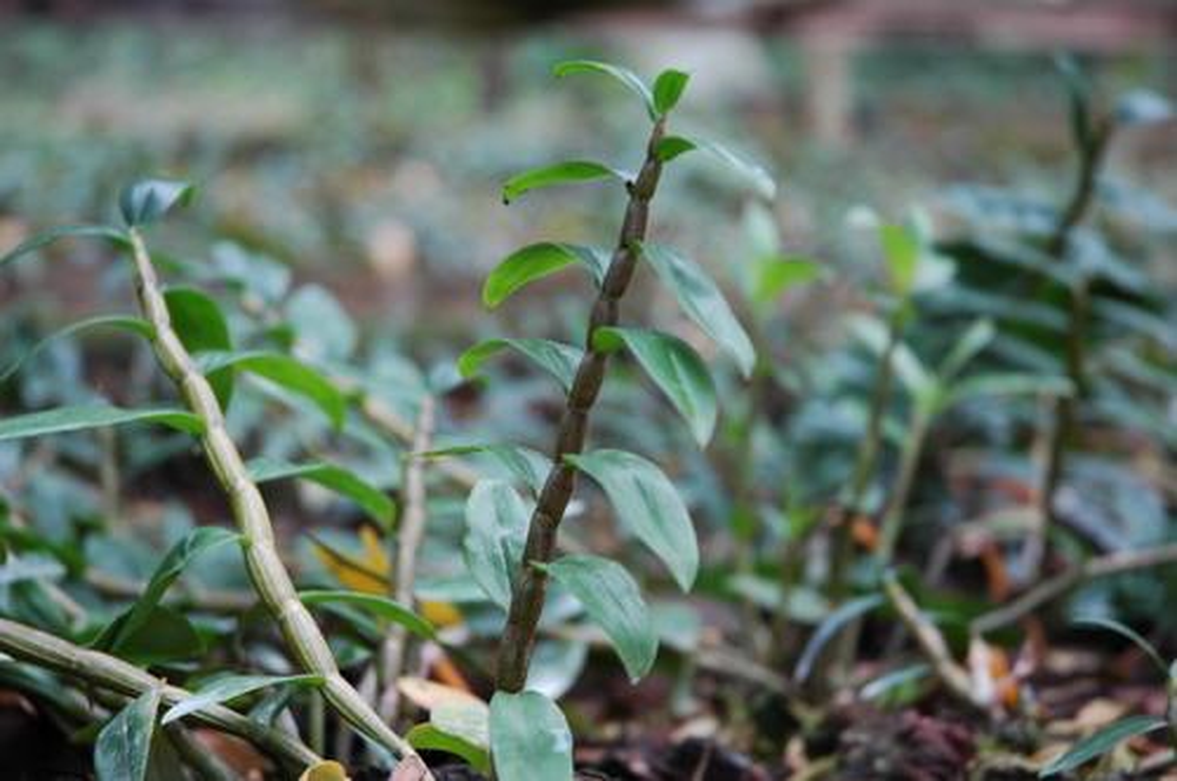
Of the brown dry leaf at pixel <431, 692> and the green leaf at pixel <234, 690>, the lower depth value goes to the green leaf.
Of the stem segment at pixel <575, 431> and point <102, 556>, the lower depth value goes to the stem segment at pixel <575, 431>.
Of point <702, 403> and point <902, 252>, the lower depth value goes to point <702, 403>.
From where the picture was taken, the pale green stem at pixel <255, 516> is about 27.2 inches away.
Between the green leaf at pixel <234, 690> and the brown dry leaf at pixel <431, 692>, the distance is 5.6 inches.
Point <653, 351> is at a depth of 25.6 inches.
